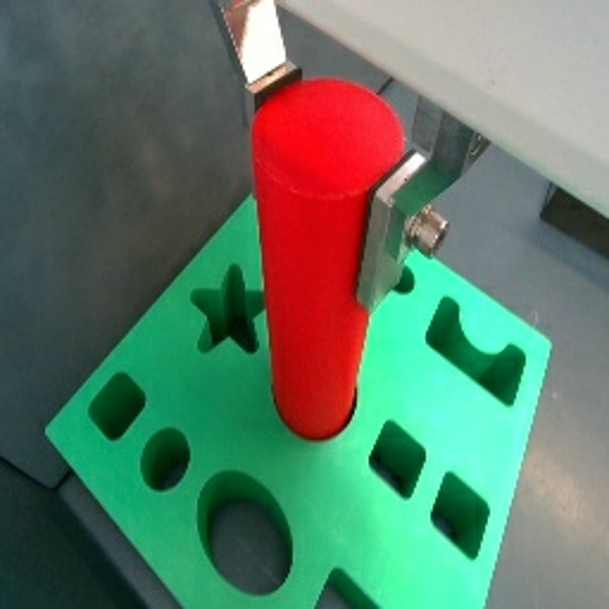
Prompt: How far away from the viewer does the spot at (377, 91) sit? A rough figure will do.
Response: 451 mm

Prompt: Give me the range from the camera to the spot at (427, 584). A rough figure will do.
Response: 188 mm

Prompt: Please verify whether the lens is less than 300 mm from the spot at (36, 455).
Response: Yes

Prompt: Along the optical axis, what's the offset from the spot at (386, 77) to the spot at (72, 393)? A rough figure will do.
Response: -217 mm

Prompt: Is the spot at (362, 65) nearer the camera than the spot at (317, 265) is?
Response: No

